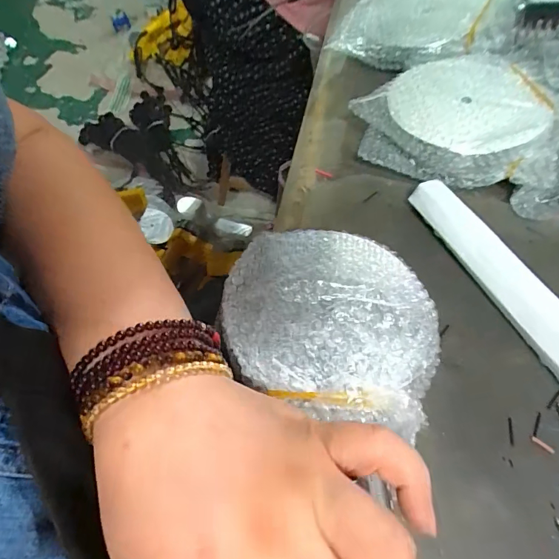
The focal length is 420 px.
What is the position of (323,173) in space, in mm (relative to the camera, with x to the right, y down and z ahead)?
(34, -82, 323)

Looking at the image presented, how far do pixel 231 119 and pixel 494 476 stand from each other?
846mm

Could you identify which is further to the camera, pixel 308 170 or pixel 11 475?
pixel 308 170

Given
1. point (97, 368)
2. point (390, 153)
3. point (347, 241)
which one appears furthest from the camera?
point (390, 153)

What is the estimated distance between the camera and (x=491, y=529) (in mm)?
207

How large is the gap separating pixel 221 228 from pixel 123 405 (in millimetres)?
1029

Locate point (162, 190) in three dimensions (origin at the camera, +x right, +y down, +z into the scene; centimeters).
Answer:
(-33.3, -25.2, 117.9)

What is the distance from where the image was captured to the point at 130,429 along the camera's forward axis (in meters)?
0.152

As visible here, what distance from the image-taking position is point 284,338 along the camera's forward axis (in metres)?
0.225

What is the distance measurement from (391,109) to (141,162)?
1.116 m

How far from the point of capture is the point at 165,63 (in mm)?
1380

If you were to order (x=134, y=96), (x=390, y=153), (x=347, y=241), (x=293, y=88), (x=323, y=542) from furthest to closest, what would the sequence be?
(x=134, y=96) → (x=293, y=88) → (x=390, y=153) → (x=347, y=241) → (x=323, y=542)

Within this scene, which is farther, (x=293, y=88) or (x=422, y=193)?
(x=293, y=88)

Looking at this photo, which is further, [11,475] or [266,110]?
[266,110]

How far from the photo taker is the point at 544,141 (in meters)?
0.296

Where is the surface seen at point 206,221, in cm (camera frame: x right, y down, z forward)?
(-20.3, -16.1, 115.8)

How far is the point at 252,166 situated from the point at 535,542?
921mm

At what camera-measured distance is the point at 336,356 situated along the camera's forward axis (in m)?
0.219

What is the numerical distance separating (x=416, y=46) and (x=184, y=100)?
1.158m

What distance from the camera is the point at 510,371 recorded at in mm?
246

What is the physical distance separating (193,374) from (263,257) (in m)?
0.106

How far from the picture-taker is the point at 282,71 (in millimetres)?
784

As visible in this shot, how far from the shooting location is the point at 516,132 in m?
0.296
